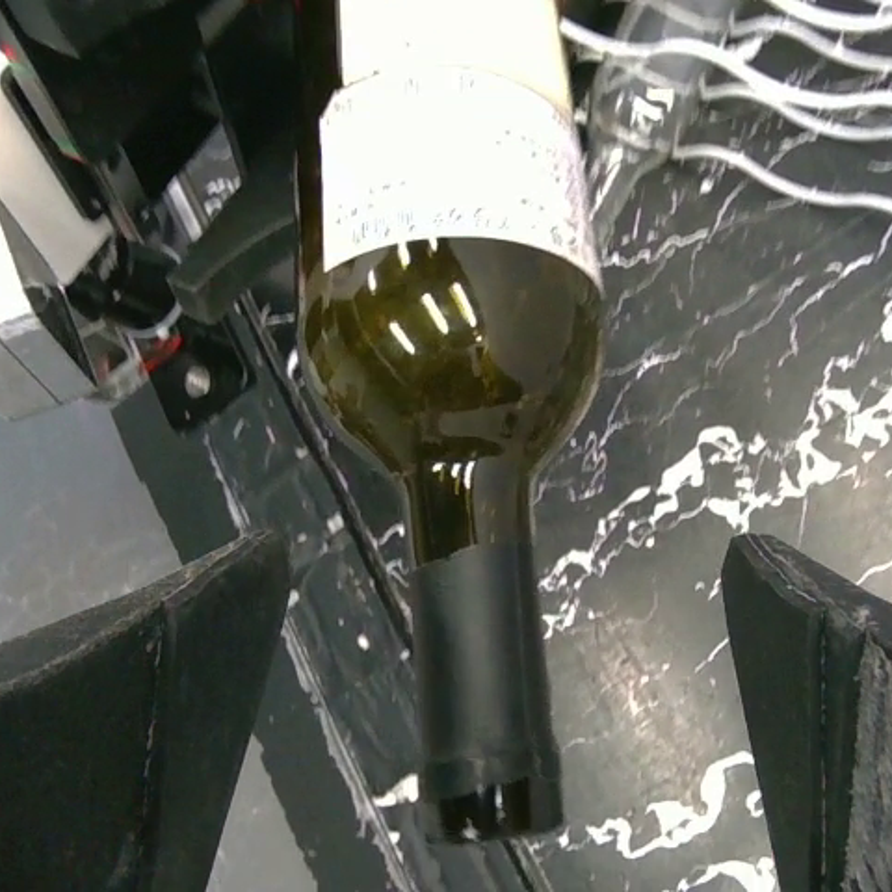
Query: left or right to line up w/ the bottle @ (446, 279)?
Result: To bring the tool in line with the bottle @ (446, 279), nudge it left.
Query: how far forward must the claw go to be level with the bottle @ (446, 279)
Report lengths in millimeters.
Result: Counting only the direction the gripper points, the bottle @ (446, 279) is ahead of the jaw tips by 52 millimeters.
